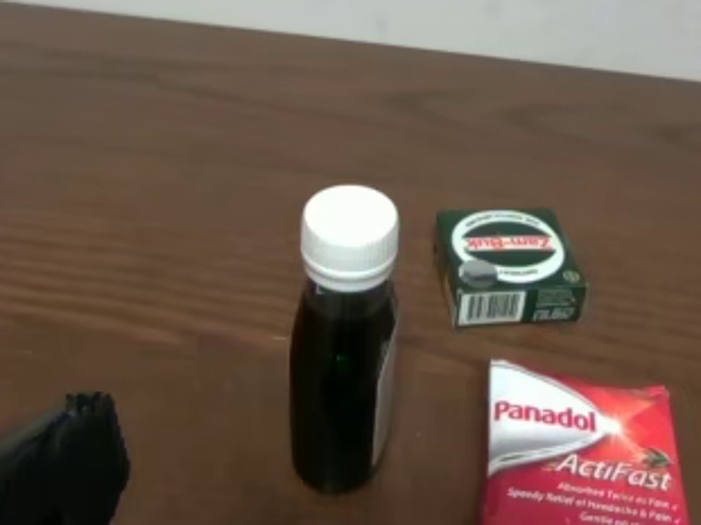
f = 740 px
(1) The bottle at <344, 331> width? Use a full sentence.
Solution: A grasp on the bottle at <344, 331> requires a jaw opening of about 3.3cm.
